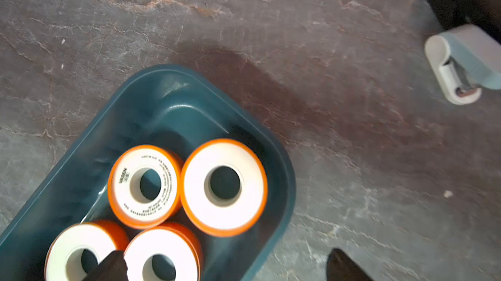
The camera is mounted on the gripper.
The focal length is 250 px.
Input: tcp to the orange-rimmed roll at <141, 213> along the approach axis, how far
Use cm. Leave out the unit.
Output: 10.3
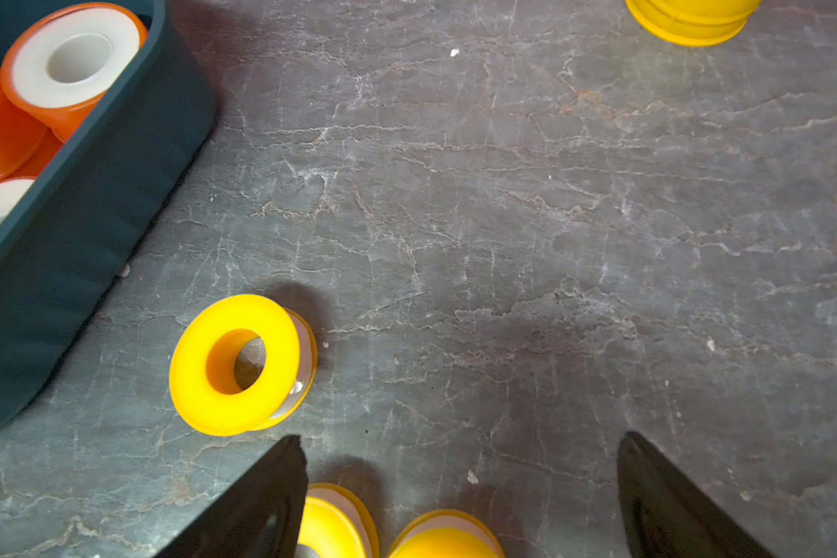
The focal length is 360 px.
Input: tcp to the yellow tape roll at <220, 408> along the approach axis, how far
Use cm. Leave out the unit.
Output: 4.9
